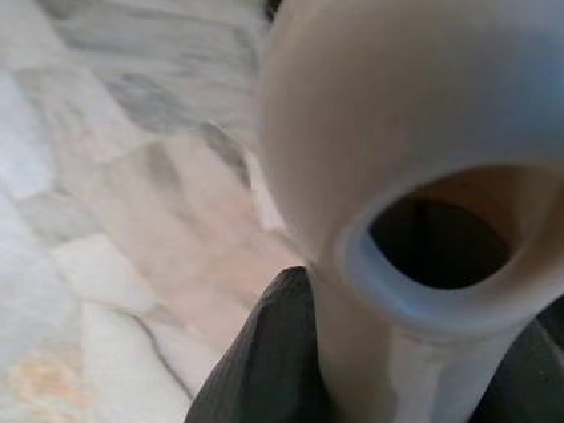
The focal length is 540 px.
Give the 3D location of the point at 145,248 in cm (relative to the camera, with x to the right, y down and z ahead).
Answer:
(-25.3, 7.1, 105.4)

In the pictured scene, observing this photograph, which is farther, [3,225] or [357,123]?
[3,225]

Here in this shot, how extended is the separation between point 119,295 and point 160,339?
10.8 centimetres

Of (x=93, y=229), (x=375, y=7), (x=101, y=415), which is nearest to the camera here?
(x=375, y=7)

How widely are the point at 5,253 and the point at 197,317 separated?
1.086ft

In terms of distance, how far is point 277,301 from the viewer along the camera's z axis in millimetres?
76

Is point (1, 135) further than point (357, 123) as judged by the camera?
Yes

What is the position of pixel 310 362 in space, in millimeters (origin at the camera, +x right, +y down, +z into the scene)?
(4, 18, 65)

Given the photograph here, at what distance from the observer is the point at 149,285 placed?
1001 mm

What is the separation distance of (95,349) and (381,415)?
0.908 m

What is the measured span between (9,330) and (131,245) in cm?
25.3

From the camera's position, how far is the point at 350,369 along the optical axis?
0.060 m

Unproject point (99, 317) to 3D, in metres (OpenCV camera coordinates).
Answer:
(-0.302, 0.178, 0.930)

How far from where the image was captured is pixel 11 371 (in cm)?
83.7

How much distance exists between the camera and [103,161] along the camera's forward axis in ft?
3.850

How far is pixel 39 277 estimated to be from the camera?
0.945 metres

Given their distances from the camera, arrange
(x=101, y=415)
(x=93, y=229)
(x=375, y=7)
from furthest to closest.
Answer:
(x=93, y=229)
(x=101, y=415)
(x=375, y=7)

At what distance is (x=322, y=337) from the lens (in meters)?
0.062

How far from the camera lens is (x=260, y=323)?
72mm

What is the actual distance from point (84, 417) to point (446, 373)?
0.872 meters

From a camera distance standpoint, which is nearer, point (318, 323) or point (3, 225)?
point (318, 323)

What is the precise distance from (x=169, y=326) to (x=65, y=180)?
370 millimetres

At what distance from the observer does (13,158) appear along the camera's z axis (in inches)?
43.22
